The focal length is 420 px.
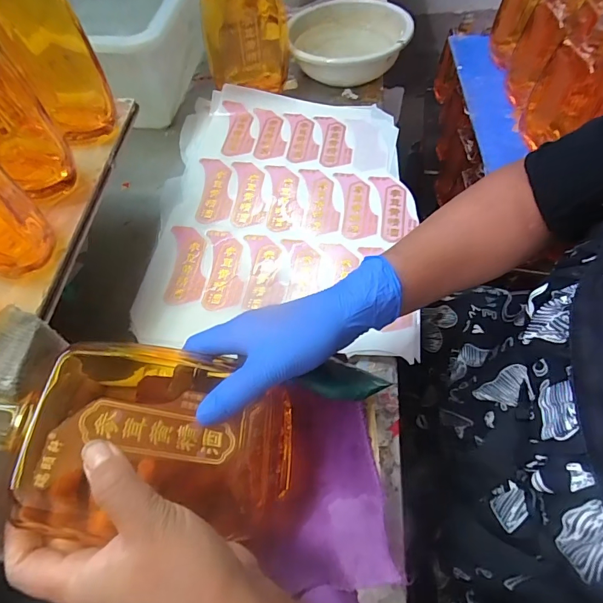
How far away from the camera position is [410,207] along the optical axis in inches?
19.45

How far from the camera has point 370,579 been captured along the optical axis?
28.5 cm

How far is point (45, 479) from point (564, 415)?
0.919ft

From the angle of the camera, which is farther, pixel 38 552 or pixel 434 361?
pixel 434 361

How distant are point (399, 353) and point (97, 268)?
0.361 meters

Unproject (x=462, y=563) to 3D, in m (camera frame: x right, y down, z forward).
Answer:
(0.133, 0.213, 0.369)

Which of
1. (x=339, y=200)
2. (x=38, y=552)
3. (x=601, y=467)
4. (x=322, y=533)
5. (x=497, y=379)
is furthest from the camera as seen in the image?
(x=339, y=200)

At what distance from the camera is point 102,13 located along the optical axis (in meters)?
0.719

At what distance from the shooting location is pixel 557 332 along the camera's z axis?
9.82 inches

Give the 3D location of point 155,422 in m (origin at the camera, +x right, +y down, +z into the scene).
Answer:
(-0.089, 0.072, 0.269)

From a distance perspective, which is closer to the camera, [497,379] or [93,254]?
[497,379]

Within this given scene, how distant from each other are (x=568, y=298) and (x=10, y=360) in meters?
0.335

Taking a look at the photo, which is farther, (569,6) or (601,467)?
(569,6)

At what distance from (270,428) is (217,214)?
286 mm

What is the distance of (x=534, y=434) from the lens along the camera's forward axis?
25.6cm

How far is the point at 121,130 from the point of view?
1.340 feet

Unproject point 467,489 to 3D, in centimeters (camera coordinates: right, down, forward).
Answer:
(15.4, 17.1, 40.5)

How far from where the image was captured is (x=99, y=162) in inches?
15.21

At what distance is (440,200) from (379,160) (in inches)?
14.96

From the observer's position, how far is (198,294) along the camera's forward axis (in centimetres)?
46.9

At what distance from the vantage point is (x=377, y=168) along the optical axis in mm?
528

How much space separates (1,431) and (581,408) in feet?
1.039

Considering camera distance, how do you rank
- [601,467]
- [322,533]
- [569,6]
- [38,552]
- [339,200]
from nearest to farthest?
[601,467] → [38,552] → [322,533] → [339,200] → [569,6]
